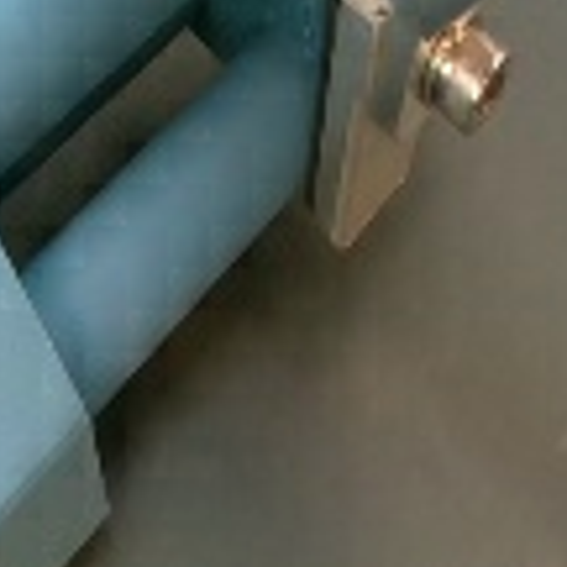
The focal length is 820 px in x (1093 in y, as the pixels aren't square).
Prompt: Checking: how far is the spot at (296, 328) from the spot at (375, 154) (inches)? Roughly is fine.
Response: 1 inch

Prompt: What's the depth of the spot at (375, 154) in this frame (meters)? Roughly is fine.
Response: 0.13 meters

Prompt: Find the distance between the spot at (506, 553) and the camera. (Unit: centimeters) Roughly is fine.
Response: 13 centimeters

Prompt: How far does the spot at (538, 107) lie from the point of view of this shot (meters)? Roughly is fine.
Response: 0.18 meters

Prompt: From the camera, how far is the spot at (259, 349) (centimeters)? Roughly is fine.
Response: 15 centimeters

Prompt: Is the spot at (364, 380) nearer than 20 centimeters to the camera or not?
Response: yes

